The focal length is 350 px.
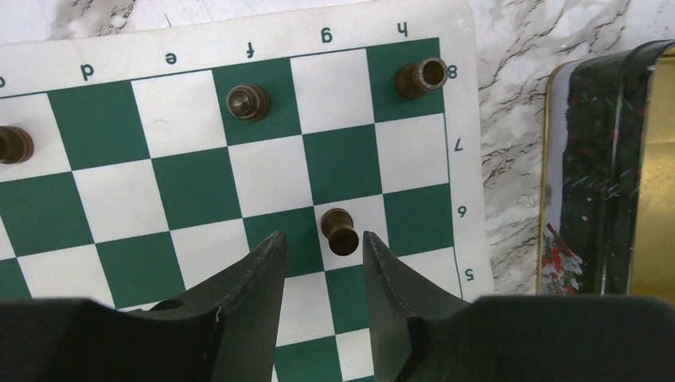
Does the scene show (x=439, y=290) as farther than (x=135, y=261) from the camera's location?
No

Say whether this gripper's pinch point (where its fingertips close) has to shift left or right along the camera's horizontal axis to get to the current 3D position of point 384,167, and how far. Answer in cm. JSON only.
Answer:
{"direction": "right", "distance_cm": 3.0}

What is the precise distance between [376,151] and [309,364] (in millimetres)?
127

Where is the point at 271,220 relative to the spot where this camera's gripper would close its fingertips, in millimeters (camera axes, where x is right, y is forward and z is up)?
(-29, 30, 6)

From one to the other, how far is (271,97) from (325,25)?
0.043 m

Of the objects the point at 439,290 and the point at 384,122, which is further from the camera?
the point at 384,122

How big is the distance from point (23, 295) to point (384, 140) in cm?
19.8

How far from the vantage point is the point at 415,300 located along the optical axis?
7.5 cm

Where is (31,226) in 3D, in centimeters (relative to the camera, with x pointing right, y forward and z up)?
(-15.0, 16.6, -1.5)

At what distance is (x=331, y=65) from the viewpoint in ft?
0.549

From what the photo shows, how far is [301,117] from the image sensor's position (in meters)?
0.170

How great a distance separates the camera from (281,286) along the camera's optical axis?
4.96 inches

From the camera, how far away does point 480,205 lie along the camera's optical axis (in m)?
0.191

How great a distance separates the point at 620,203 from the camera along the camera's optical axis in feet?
0.482

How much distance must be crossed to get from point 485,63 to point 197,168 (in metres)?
0.155

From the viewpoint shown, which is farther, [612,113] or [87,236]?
[87,236]

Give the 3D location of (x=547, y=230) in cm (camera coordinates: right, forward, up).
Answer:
(11.7, 19.4, -2.0)

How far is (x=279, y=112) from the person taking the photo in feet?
0.554

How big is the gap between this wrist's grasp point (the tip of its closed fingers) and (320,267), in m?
0.043

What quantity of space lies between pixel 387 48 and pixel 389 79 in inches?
0.58

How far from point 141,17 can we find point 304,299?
15.8 centimetres

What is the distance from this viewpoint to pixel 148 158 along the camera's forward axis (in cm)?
16.6

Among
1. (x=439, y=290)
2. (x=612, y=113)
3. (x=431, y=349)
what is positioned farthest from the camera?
(x=612, y=113)

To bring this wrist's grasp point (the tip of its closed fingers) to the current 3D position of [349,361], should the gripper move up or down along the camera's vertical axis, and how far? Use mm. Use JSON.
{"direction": "down", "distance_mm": 79}

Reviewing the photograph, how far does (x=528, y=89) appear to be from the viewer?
0.598ft

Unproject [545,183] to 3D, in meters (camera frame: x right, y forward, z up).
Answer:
(0.115, 0.192, 0.007)

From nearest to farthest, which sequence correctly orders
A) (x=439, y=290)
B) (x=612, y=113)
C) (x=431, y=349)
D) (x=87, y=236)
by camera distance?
1. (x=431, y=349)
2. (x=439, y=290)
3. (x=612, y=113)
4. (x=87, y=236)
